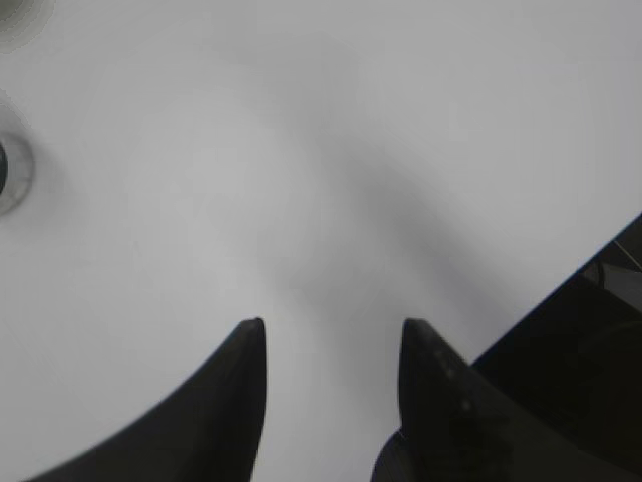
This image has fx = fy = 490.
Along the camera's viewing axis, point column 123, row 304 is 314 millimetres out.
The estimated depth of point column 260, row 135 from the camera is 314 millimetres.
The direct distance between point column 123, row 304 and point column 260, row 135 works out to 138 millimetres.
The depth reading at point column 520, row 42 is 309 millimetres.
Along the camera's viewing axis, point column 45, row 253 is 317 millimetres out.
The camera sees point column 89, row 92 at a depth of 319 millimetres.
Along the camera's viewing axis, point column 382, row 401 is 306 millimetres out.
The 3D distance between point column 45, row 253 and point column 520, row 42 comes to 327 millimetres.
